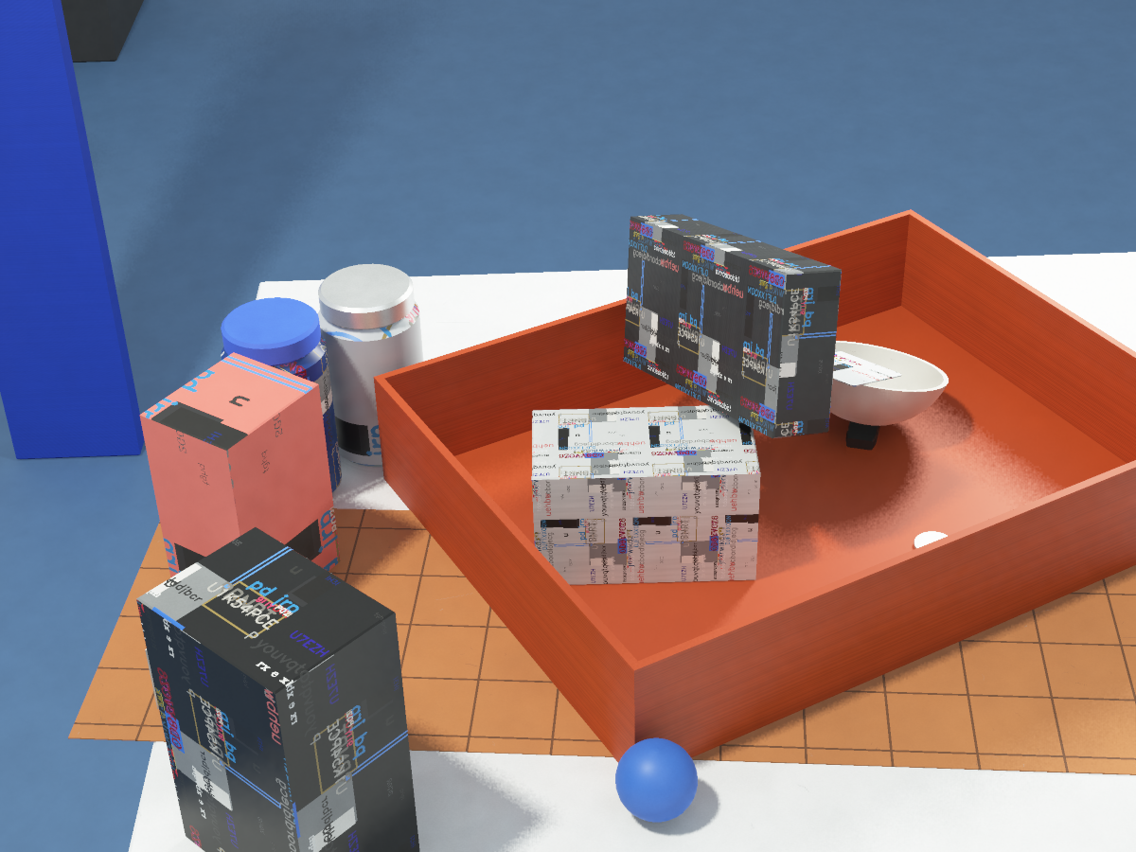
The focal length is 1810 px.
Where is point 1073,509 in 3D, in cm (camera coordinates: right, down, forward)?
(27.2, 4.5, 97.4)

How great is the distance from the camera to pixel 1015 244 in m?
2.87

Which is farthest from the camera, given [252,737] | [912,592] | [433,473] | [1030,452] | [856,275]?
[856,275]

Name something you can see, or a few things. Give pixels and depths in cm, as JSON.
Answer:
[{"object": "box", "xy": [280, 704], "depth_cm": 74.7}]

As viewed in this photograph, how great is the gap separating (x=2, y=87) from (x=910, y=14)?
208.3 centimetres

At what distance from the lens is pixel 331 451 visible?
3.553ft

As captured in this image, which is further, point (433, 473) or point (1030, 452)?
point (1030, 452)

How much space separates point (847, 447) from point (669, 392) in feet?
0.41

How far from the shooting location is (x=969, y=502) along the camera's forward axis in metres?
1.08

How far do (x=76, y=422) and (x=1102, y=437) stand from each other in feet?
5.33

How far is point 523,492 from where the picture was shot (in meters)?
1.10

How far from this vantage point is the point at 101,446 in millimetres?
2434

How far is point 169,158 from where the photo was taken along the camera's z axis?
3.20 metres

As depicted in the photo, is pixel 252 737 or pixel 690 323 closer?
pixel 252 737

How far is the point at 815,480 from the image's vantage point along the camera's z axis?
3.613ft

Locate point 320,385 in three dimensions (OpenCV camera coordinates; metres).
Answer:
(-0.144, -0.023, 1.053)

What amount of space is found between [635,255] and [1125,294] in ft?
1.30

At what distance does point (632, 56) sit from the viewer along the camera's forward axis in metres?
3.52
